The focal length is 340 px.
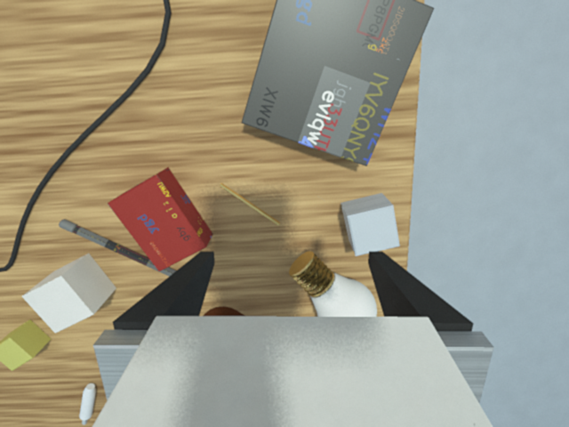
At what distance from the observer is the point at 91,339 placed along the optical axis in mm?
317

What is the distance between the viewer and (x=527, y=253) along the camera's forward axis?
3.936 feet

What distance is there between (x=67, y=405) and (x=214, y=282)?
212 mm

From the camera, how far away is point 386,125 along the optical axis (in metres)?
0.250

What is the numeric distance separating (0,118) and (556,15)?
50.49 inches

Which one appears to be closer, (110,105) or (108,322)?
(110,105)

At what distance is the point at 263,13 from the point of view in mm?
226

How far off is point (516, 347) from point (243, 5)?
159.4 cm

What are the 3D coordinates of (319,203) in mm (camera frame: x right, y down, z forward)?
(28, -8, 270)

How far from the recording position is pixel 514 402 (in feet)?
4.705

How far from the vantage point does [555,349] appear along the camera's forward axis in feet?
4.394

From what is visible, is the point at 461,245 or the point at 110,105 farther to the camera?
the point at 461,245

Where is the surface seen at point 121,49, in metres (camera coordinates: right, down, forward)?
(-0.111, -0.112, 0.234)

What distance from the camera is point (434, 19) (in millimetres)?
958

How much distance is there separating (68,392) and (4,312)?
0.101 m

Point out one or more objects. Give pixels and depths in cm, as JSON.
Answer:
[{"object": "box", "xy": [162, 220], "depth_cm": 24.7}, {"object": "bulb", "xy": [332, 289], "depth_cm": 25.6}, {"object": "pencil", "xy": [111, 245], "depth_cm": 27.6}, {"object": "block", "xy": [371, 223], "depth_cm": 24.1}]

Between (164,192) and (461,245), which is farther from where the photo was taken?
(461,245)

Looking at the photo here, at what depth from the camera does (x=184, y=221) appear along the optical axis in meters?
0.248
